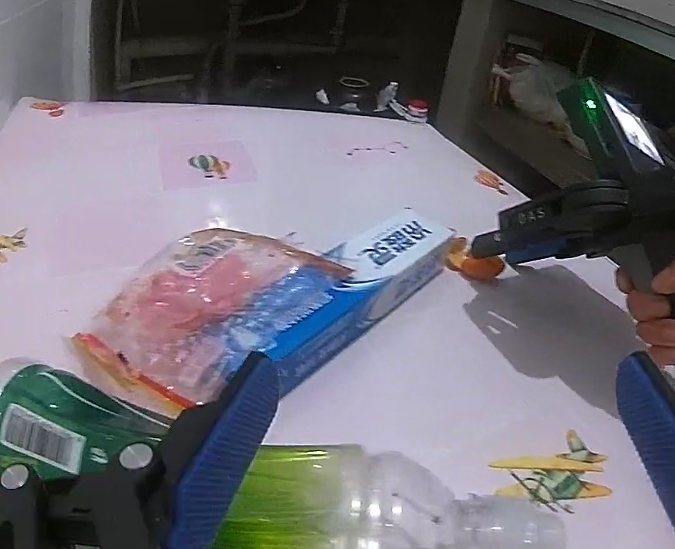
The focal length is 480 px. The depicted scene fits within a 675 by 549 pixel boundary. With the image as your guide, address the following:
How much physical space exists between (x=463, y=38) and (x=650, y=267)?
3.507 ft

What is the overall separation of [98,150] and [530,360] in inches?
17.84

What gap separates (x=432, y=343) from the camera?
0.975ft

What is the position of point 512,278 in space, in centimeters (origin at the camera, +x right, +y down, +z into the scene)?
(13.7, 0.4, 36.0)

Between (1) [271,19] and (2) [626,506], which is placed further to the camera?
(1) [271,19]

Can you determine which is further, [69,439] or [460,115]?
[460,115]

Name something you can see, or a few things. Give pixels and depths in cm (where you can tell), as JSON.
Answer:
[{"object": "clear bag", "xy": [207, 311]}, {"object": "orange wrapper", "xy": [480, 266], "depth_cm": 35.2}, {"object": "blue box", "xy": [363, 280], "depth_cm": 28.6}, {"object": "pink desk", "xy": [363, 194], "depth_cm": 44.3}, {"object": "green bottle", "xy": [255, 482]}]

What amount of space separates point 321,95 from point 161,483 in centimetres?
134.0

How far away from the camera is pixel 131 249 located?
13.24 inches

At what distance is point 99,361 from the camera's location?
224 millimetres

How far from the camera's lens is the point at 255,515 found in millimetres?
137

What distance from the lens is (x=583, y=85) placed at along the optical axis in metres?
0.256

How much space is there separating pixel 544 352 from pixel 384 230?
14.0 cm

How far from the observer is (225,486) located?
8.9 cm

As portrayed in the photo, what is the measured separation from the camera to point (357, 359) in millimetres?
281

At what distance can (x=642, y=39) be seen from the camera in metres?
0.615

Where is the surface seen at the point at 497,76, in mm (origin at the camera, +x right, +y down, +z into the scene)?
(388, -497, 1077)

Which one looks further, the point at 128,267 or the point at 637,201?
the point at 128,267
